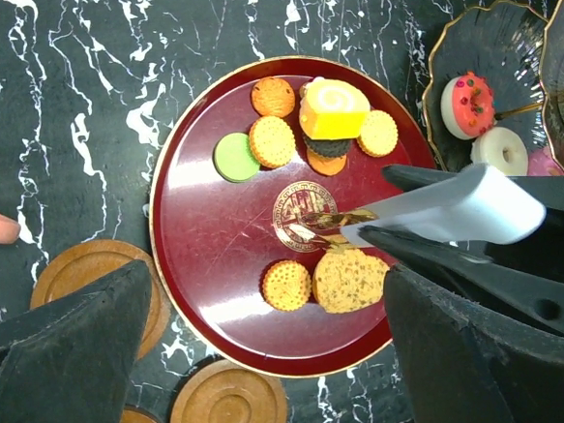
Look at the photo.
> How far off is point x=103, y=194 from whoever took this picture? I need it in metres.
0.352
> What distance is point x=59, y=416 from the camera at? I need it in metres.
0.084
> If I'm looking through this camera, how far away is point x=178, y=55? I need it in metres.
0.378
